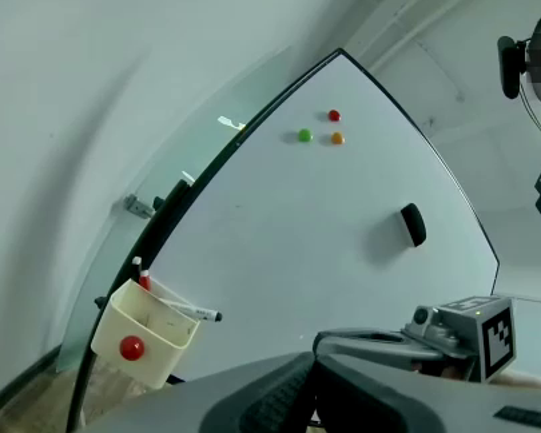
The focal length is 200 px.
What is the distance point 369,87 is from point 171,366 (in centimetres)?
75.4

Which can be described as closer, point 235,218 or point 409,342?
point 409,342

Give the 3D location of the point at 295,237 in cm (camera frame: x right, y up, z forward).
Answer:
(4.8, -3.9, 38.3)

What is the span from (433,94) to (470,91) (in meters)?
0.423

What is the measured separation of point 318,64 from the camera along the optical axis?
0.467m

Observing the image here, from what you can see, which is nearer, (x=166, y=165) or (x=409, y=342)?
(x=409, y=342)

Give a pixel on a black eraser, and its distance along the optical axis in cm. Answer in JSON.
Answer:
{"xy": [413, 223], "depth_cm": 42.0}

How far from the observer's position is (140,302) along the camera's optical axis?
263 millimetres

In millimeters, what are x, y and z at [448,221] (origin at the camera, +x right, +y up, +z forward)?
(567, 7, 500)

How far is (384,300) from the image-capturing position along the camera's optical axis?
0.403 meters

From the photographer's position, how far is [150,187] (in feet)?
3.297

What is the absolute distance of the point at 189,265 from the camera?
0.337 meters

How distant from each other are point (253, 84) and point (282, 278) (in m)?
1.383

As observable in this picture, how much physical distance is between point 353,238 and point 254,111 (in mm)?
1397

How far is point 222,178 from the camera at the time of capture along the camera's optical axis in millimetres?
373

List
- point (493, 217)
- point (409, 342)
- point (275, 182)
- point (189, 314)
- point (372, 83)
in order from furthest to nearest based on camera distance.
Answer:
1. point (493, 217)
2. point (372, 83)
3. point (275, 182)
4. point (189, 314)
5. point (409, 342)

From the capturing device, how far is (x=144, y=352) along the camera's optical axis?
8.22 inches

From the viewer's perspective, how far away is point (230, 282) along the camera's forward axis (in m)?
0.345
